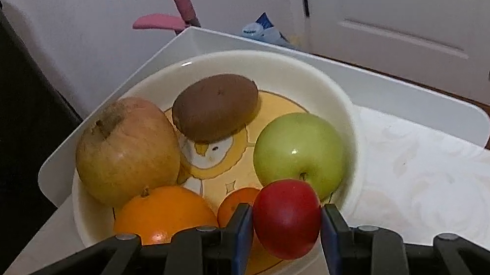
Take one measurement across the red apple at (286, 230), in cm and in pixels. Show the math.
Actual size ≈ 3.0 cm
Endpoints: (286, 179), (286, 259)
Apparent size = 259 - 179 = 80 px
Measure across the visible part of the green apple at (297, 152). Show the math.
Actual size ≈ 5.3 cm
Endpoints: (256, 142), (346, 164)
Apparent size = sqrt((346 - 256)^2 + (164 - 142)^2) = 93 px
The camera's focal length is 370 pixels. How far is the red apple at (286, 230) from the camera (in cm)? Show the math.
Depth = focal length * actual size / apparent size = 370 * 3.0 / 80 = 13.9 cm
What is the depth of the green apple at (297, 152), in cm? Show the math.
Depth = focal length * actual size / apparent size = 370 * 5.3 / 93 = 21.1 cm
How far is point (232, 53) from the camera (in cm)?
29.3
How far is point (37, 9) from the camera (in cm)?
56.4
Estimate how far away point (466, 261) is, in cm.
7.9
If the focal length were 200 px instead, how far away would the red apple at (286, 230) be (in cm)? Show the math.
Depth = focal length * actual size / apparent size = 200 * 3.0 / 80 = 7.5 cm
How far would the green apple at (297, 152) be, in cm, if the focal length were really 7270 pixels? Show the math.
Depth = focal length * actual size / apparent size = 7270 * 5.3 / 93 = 414.3 cm
